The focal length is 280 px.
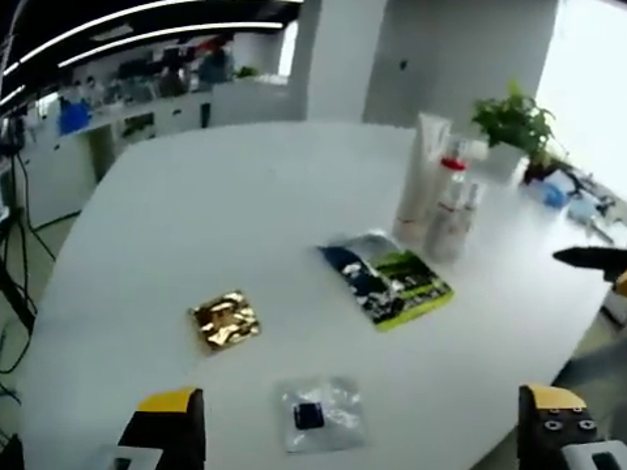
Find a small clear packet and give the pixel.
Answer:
(320, 413)

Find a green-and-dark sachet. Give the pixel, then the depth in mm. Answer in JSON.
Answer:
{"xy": [387, 278], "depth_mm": 318}

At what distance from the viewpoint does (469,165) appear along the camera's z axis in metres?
0.871

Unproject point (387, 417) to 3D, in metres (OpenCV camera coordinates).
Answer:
(0.055, 0.144, 0.181)

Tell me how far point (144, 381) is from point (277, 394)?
0.414ft

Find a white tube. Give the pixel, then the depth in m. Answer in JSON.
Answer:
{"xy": [421, 172], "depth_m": 0.340}

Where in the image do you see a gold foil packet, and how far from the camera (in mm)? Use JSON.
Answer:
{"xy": [226, 320], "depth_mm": 257}

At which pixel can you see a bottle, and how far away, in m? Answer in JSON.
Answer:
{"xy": [452, 204], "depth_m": 0.318}

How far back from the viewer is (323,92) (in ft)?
8.318

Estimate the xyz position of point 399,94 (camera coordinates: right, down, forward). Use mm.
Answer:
(935, -1697, 2878)

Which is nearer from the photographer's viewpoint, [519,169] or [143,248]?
[143,248]

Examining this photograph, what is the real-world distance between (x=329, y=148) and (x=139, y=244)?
585 millimetres

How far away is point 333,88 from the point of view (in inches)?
100.25

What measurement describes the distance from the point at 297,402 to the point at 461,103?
2.899 meters

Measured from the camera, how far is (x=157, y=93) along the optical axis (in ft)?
9.172

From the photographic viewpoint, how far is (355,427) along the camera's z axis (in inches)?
6.83

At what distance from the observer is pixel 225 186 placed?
0.519 m

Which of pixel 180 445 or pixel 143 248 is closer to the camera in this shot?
pixel 180 445

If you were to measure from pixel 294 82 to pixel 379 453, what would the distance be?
10.119ft

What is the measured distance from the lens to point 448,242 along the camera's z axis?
34.9cm

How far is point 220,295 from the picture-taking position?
0.285 metres

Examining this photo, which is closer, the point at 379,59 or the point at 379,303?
the point at 379,303
